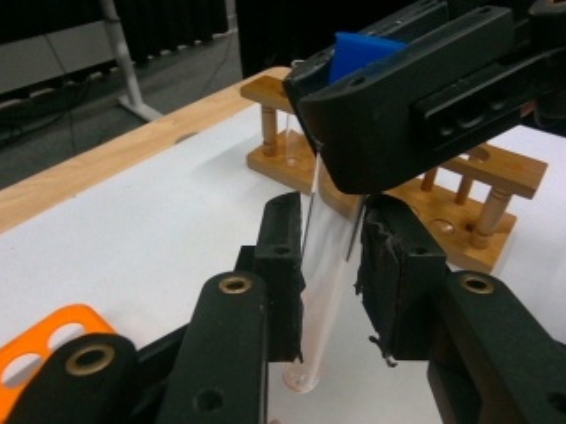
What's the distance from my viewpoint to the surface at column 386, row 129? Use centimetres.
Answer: Roughly 7.4 cm
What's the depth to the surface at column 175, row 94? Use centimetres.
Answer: Roughly 195.2 cm
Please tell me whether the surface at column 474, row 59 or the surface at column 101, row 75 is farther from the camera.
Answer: The surface at column 101, row 75
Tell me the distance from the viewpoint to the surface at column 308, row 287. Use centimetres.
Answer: Roughly 9.4 cm
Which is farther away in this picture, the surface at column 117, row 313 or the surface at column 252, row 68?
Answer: The surface at column 252, row 68
